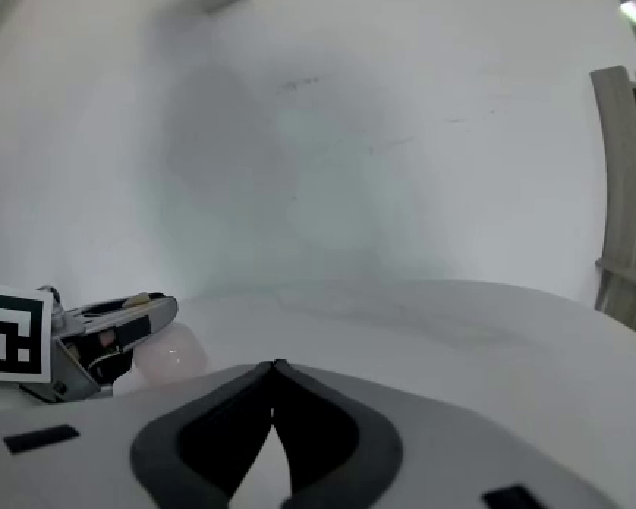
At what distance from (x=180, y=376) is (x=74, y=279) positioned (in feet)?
1.837

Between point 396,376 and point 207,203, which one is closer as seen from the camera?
point 396,376

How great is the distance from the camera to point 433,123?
1.164 ft

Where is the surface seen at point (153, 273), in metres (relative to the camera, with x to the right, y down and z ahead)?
(-0.356, 0.044, 0.400)

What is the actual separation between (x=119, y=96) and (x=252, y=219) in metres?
0.388

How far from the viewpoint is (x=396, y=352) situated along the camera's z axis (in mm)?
187

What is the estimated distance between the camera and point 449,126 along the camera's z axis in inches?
14.09

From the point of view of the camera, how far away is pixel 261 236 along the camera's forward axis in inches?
15.57

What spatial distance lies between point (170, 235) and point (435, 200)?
0.519 meters

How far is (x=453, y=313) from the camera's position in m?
0.210

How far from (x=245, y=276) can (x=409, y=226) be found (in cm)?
32.8

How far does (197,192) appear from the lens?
0.359 meters

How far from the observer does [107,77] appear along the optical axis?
25.4cm

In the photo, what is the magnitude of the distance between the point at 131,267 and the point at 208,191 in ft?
0.880

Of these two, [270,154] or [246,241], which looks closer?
[270,154]

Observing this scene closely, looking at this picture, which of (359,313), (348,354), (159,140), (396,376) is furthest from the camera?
(159,140)

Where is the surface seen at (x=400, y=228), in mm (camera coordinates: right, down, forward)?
(155, -48, 411)

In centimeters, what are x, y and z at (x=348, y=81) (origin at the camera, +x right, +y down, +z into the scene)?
(6.1, -29.0, 32.2)

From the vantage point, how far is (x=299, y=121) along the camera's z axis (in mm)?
338

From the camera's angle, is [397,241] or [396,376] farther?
[397,241]

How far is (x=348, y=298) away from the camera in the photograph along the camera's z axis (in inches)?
11.55

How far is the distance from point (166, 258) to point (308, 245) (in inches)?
11.68

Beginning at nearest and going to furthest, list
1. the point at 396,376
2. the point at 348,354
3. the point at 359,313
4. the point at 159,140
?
1. the point at 396,376
2. the point at 348,354
3. the point at 359,313
4. the point at 159,140
